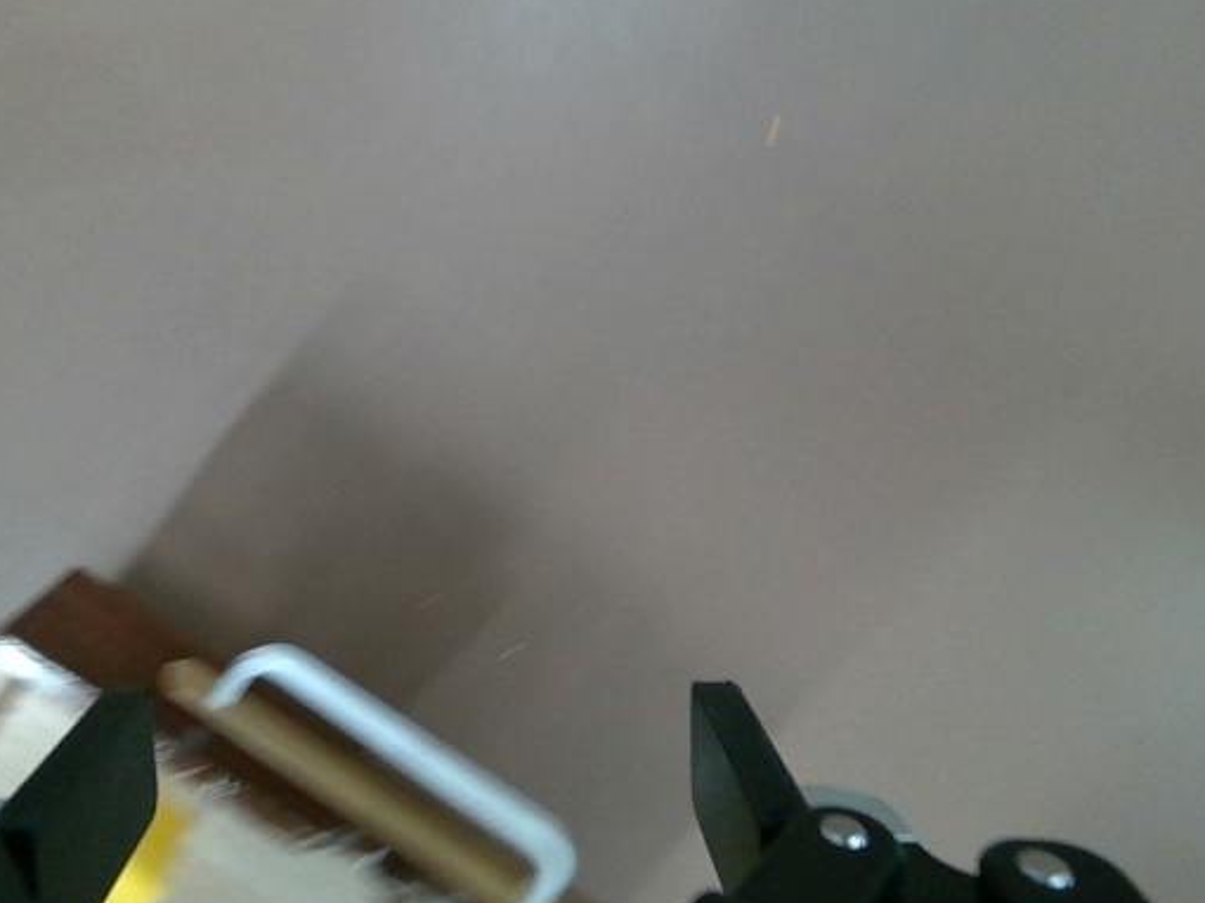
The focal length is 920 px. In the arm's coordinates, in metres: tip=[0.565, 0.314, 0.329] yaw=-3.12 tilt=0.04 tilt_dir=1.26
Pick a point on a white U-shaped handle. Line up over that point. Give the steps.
White U-shaped handle: pixel (516, 821)
Going straight down, the gripper lands at: (465, 384)
Gap right in the picture ≈ 0.022 m
Gap up in the picture ≈ -0.160 m
Picture right, in the arm's axes = (cos(yaw), sin(yaw)) = (cos(-3.12), sin(-3.12)) = (-1.000, -0.022)
Picture up, in the arm's axes = (-sin(yaw), cos(yaw)) = (0.022, -1.000)
Move = gap right · picture right + gap up · picture up = 0.022 · (-1.000, -0.022) + (-0.160) · (0.022, -1.000) = (-0.026, 0.160) m
Target = tip + move = (0.565, 0.314) + (-0.026, 0.160) = (0.539, 0.474) m
Length of the move = √((-0.026)² + 0.160²) = 0.162 m
Lined up to begin with (within 0.02 m)? 0.162 ≥ 0.02, so no
